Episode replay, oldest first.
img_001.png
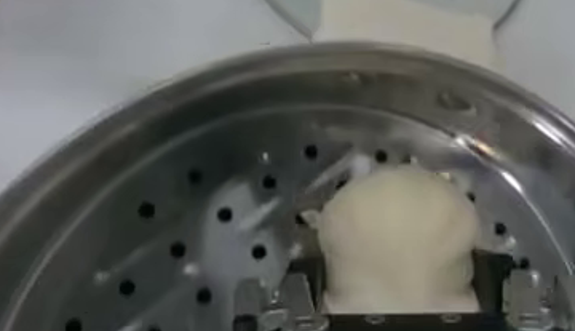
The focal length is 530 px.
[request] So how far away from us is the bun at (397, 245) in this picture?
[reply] 0.209m
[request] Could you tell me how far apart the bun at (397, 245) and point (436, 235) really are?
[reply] 0.017m
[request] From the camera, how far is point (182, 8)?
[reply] 0.407m
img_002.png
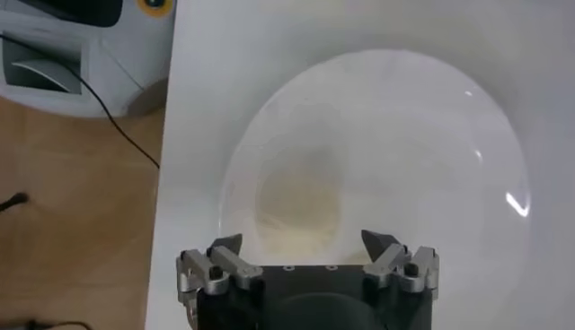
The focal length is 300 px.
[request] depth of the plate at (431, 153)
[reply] 0.297m
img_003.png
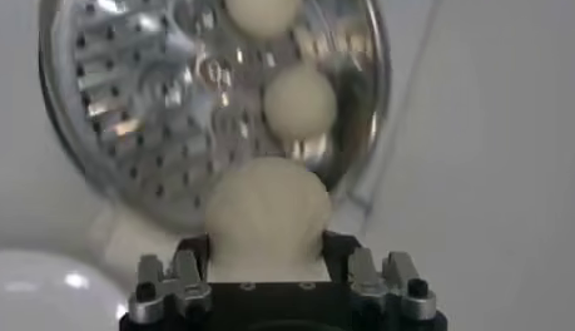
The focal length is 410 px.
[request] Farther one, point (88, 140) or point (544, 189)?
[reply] point (544, 189)
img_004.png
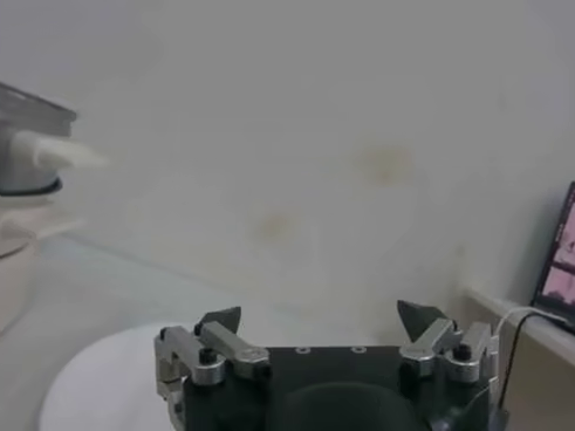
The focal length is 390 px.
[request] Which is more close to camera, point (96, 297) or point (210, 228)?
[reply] point (96, 297)
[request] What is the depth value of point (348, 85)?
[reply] 0.679m
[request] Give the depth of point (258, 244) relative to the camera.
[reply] 0.700m
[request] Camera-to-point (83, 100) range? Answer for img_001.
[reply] 0.392m
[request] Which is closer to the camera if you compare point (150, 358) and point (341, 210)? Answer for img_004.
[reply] point (150, 358)
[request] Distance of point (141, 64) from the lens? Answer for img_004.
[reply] 0.670m
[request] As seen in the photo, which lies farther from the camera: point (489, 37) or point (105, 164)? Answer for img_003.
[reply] point (489, 37)
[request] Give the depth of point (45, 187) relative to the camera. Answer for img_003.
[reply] 0.429m
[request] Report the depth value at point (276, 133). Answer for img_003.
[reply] 0.402m
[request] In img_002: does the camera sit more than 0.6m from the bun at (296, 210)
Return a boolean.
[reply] false
